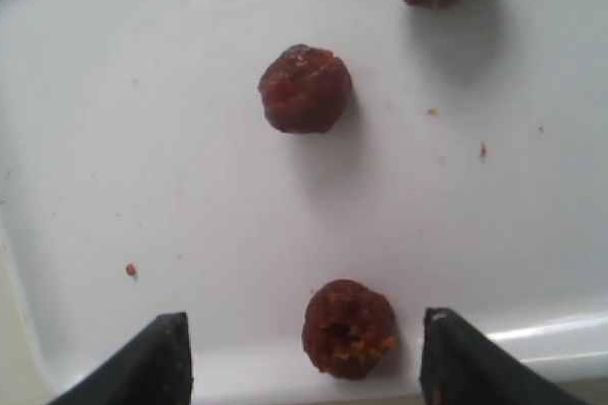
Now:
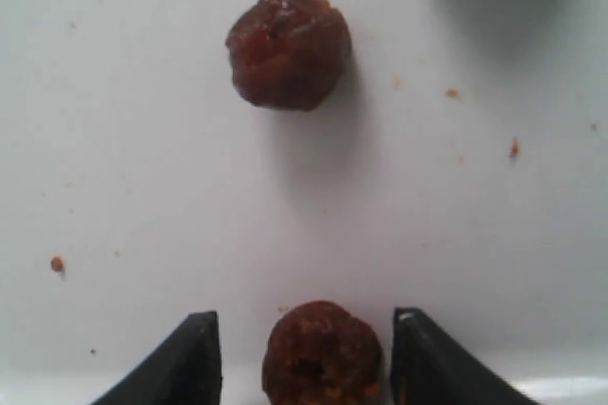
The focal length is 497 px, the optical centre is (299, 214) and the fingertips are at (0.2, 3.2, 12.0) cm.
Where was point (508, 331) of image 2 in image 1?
[493, 292]
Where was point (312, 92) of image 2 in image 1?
[325, 119]
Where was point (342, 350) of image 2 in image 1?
[363, 312]
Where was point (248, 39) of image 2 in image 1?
[275, 85]
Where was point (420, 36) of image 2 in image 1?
[403, 71]
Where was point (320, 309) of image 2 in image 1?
[343, 284]
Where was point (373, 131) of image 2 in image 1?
[373, 145]
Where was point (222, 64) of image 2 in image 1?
[253, 103]
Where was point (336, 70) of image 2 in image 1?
[341, 101]
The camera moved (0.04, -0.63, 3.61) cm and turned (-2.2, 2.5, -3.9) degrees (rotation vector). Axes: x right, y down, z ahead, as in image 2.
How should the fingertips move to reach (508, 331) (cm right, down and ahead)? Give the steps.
In image 1: (493, 292)
Lens distortion: small
Without the rotation = (493, 292) rotated by (2.2, -2.5, 3.9) degrees = (462, 283)
Disparity in y = 283 - 331 = -48 px
Pixels from centre = 283 - 214 = 69 px
Depth = (focal length * move down - pixels from centre * move ahead) / disparity = (497 * (-0.63) - 69 * 3.61) / (-48) = (-313.11 - 249.09) / (-48) = -562.2 / (-48) = 11.7 cm
Right of the camera = (x - centre x) * depth / focal length = (508 - 299) * 11.7 / 497 = 4.9 cm
Down from the camera = (y - centre y) * depth / focal length = (331 - 214) * 11.7 / 497 = 2.8 cm
From the fingertips = (right, down, depth) - fingertips = (4.9, 2.8, 11.7) - (0.2, 3.2, 12.0) = (4.7, -0.4, -0.3) cm
Is that point where the fingertips would close? maybe
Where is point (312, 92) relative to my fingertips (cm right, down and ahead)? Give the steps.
In image 1: (325, 119)
Lens distortion: small
Without the rotation = (325, 119) rotated by (2.2, -2.5, 3.9) degrees = (311, 101)
Disparity in y = 101 - 92 = 9 px, too small to triangulate
Depth ≈ 11.3 cm
Right of the camera = (x - centre x) * depth / focal length = (312 - 299) * 11.3 / 497 = 0.3 cm
Down from the camera = (y - centre y) * depth / focal length = (92 - 214) * 11.3 / 497 = -2.8 cm
From the fingertips = (right, down, depth) - fingertips = (0.3, -2.8, 11.3) - (0.2, 3.2, 12.0) = (0.1, -6.0, -0.7) cm
Is that point where the fingertips would close? no
